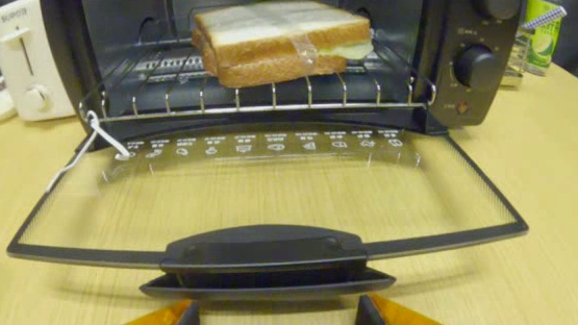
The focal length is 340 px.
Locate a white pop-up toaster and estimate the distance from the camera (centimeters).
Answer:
(25, 58), 23.8 centimeters

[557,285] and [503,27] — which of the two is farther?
[503,27]

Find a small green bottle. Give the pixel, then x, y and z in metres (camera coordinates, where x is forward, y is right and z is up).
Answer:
(547,33), at (0.362, 0.383, 0.226)

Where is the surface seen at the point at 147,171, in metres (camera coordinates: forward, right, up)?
(0.230, -0.101, -0.006)

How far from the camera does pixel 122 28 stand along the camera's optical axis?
250mm

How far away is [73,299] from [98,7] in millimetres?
223

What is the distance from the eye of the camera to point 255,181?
8.80 inches

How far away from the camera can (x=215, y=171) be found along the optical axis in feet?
0.762

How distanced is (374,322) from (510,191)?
6.92 inches

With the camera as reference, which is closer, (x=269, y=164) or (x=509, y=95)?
(x=269, y=164)

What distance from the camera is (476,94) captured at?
0.232m

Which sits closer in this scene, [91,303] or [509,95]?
[91,303]

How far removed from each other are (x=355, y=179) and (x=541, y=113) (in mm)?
299

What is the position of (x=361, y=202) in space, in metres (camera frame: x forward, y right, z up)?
(0.209, 0.046, -0.028)

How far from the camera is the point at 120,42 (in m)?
0.249

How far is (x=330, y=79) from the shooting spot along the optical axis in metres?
0.240

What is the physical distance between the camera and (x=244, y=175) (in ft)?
0.751

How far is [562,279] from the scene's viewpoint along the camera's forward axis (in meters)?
0.150

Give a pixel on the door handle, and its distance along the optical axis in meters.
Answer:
[264,256], 0.123 meters

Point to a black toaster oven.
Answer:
[272, 17]

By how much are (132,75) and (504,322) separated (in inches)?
13.19
